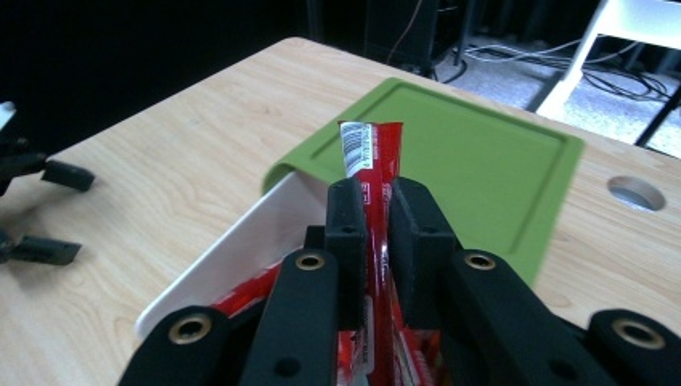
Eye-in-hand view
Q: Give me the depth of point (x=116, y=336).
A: Approx. 10.2 inches
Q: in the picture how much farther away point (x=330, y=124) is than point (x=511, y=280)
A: Approx. 6.2 inches
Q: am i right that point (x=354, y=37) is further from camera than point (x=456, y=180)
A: Yes
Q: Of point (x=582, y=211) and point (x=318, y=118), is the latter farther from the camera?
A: Yes
